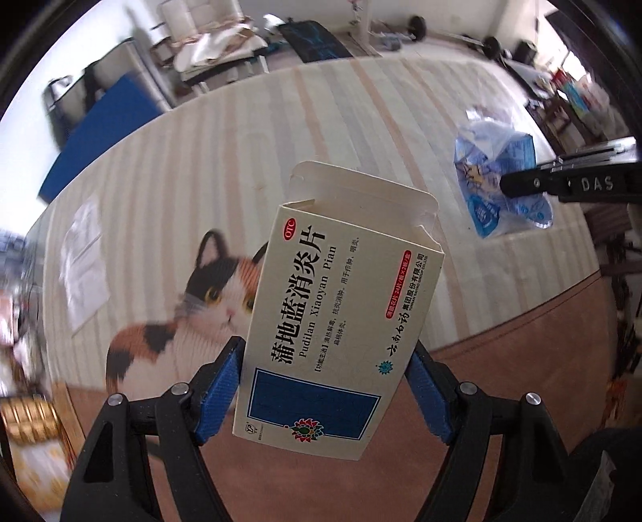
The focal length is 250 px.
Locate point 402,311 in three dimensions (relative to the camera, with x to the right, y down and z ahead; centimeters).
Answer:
(3.2, 1.6, 9.5)

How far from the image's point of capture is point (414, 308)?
95 mm

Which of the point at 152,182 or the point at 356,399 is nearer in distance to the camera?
the point at 356,399

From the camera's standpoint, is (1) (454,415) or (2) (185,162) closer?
(1) (454,415)

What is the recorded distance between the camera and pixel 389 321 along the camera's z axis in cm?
9.6

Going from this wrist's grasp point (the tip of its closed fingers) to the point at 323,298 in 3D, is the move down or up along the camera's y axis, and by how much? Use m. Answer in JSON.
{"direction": "up", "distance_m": 0.025}

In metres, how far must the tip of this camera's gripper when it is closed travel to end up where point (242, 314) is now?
0.126

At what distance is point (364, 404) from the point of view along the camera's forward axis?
0.101m

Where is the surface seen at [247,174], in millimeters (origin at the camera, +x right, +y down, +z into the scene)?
(-87, -113, 259)

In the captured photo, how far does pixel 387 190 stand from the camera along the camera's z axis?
12.6 centimetres

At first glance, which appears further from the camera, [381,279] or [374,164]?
[374,164]

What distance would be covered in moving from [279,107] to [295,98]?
27 millimetres

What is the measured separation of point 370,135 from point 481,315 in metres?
0.240

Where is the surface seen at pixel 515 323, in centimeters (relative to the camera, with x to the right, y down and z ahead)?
(21.8, 5.8, 21.1)

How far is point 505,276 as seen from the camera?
8.76 inches

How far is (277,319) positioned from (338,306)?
0.080 ft

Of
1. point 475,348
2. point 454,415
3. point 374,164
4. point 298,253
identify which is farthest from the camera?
point 374,164

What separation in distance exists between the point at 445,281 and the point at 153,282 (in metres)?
0.322

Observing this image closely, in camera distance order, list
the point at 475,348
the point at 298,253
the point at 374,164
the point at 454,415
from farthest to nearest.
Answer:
the point at 374,164 → the point at 475,348 → the point at 298,253 → the point at 454,415

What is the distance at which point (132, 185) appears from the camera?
10.80 inches

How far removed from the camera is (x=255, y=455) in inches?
7.82

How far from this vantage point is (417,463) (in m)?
0.188

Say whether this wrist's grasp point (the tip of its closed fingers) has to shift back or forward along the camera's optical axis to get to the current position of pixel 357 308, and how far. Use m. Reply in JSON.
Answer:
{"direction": "back", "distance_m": 0.036}

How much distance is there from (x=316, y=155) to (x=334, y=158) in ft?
0.070

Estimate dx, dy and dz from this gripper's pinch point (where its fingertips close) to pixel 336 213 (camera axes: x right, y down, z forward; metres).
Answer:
(0.008, -0.067, 0.003)

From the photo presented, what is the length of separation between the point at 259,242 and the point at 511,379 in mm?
319

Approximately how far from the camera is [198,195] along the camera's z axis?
0.259m
